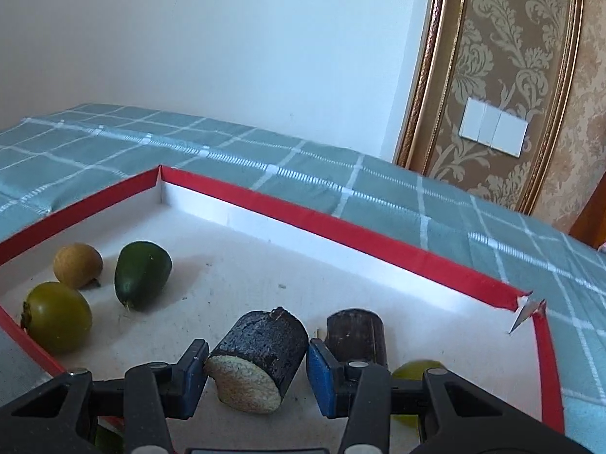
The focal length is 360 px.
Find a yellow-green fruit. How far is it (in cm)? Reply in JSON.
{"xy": [58, 317], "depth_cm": 15.0}
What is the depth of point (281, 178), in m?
0.40
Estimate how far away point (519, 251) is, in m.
0.35
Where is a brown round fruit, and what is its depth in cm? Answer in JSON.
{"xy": [77, 266], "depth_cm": 19.3}
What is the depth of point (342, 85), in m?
0.72
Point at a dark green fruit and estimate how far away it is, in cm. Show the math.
Position in the image: (142, 274)
Endpoints: (129, 309), (152, 242)
Apparent span = sqrt((152 - 129)^2 + (309 - 242)^2) = 71 px
Actual span ≈ 4.0 cm
Depth = focal length * actual span / apparent span = 360 * 4.0 / 71 = 20.3 cm
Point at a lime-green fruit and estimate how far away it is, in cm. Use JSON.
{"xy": [412, 370], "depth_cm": 14.9}
